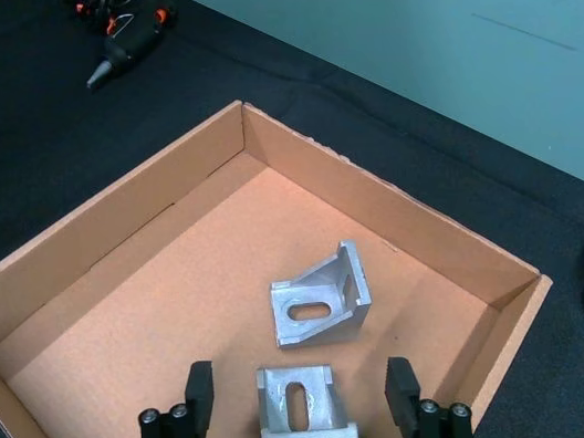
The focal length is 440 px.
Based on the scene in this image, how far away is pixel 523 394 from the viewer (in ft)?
0.70

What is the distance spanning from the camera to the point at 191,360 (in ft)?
0.70

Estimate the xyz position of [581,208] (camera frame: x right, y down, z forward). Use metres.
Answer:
(0.186, -0.007, 0.290)

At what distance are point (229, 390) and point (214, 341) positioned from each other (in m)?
0.03

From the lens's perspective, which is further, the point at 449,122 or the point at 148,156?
the point at 449,122

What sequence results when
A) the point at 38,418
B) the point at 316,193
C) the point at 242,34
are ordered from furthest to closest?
the point at 242,34 → the point at 316,193 → the point at 38,418

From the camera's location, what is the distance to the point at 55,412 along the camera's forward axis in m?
0.19

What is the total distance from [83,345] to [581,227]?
0.984 ft

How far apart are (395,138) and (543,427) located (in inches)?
7.75

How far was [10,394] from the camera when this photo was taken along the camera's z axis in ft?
0.63

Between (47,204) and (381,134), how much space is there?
0.23 meters

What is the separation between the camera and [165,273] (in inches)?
9.46

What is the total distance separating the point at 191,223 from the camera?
0.861 ft

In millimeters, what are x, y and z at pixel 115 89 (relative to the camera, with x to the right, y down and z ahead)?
(-142, -105, 342)

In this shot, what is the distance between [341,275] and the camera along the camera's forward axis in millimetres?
220

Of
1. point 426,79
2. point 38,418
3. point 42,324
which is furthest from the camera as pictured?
point 426,79

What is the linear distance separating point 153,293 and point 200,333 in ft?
0.12

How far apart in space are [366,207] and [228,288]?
0.09 meters

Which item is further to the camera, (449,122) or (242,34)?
(242,34)

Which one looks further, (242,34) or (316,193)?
(242,34)

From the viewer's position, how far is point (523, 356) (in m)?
0.23

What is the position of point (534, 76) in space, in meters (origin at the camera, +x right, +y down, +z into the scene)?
(0.294, -0.172, 0.543)

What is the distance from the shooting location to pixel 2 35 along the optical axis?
380 mm
